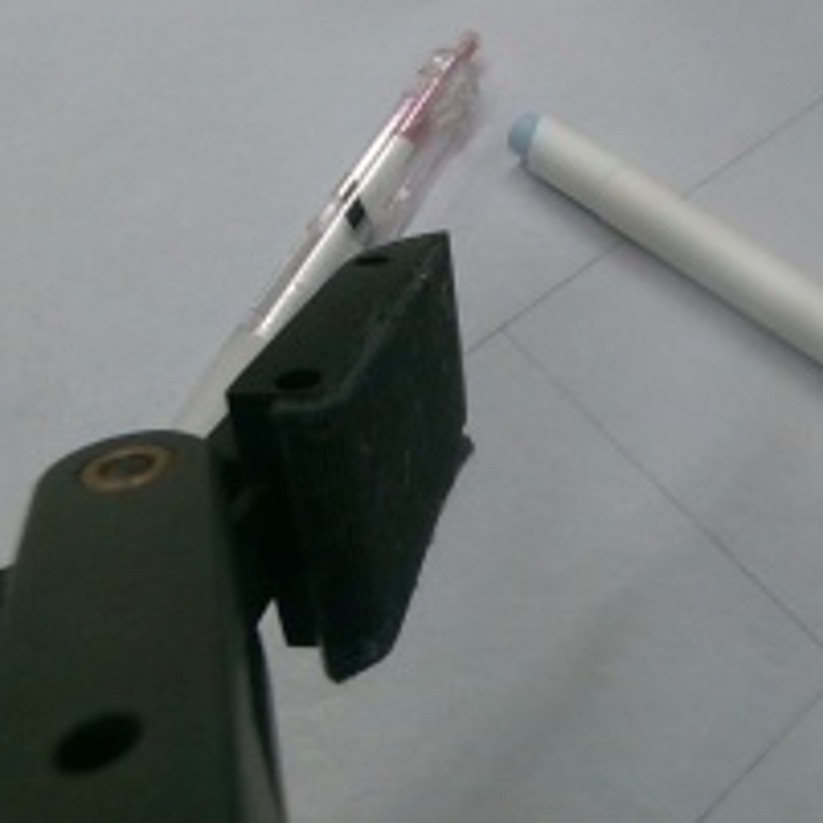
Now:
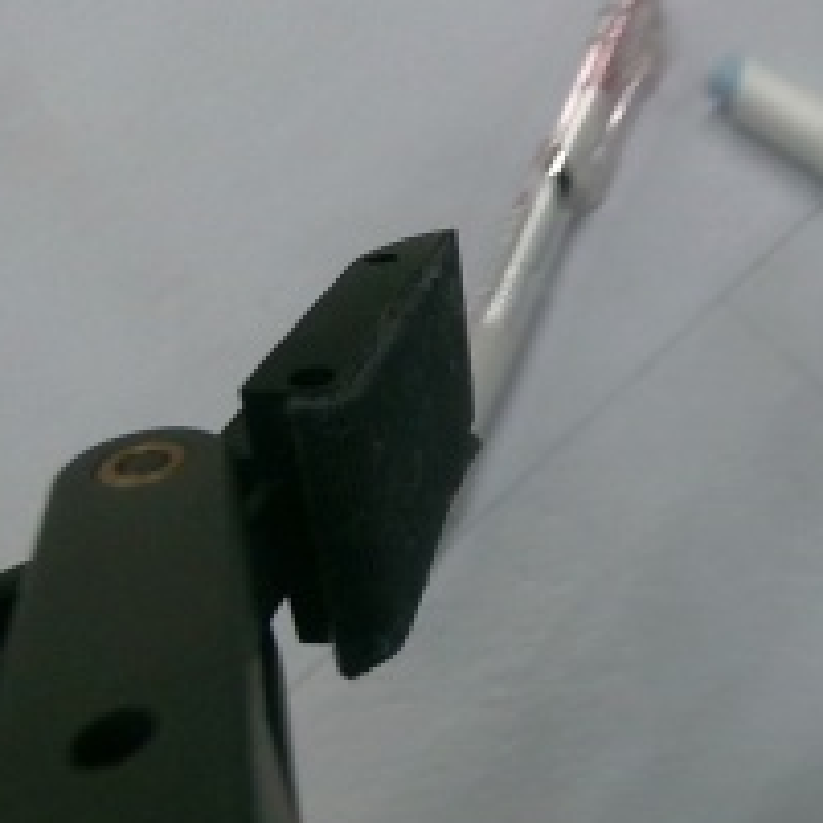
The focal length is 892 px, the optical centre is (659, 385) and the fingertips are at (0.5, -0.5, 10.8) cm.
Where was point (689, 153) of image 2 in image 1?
[489, 202]
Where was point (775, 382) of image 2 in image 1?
[545, 409]
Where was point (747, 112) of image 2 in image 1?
[538, 161]
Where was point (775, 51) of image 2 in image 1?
[580, 120]
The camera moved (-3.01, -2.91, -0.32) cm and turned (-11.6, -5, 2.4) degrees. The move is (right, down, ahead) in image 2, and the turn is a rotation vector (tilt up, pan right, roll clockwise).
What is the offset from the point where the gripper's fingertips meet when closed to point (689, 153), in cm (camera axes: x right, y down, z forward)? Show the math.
In image 1: (489, 202)
Lens distortion: small
With the camera's turn undone = (489, 202) rotated by (11.6, 5, -2.4) degrees = (549, 13)
Parallax in x = 549 - 689 = -140 px
Pixels from centre = 549 - 659 = -110 px
Depth = (focal length * move right - pixels from centre * move ahead) / parallax = (892 * (-3.01) - (-110) * (-0.32)) / (-140) = (-2684.92 - 35.2) / (-140) = -2720.12 / (-140) = 19.4 cm
Right of the camera = (x - centre x) * depth / focal length = (689 - 659) * 19.4 / 892 = 0.7 cm
Down from the camera = (y - centre y) * depth / focal length = (153 - 385) * 19.4 / 892 = -5.0 cm
Offset = (right, down, depth) - fingertips = (0.7, -5.0, 19.4) - (0.5, -0.5, 10.8) = (0.2, -4.5, 8.6) cm
Between the fingers? no
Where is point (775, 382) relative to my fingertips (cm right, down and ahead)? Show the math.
In image 1: (545, 409)
Lens distortion: small
With the camera's turn undone = (545, 409) rotated by (11.6, 5, -2.4) degrees = (620, 230)
Parallax in x = 620 - 775 = -155 px
Pixels from centre = 620 - 659 = -39 px
Depth = (focal length * move right - pixels from centre * move ahead) / parallax = (892 * (-3.01) - (-39) * (-0.32)) / (-155) = (-2684.92 - 12.48) / (-155) = -2697.4 / (-155) = 17.4 cm
Right of the camera = (x - centre x) * depth / focal length = (775 - 659) * 17.4 / 892 = 2.3 cm
Down from the camera = (y - centre y) * depth / focal length = (382 - 385) * 17.4 / 892 = -0.1 cm
Offset = (right, down, depth) - fingertips = (2.3, -0.1, 17.4) - (0.5, -0.5, 10.8) = (1.8, 0.4, 6.6) cm
Between the fingers? no
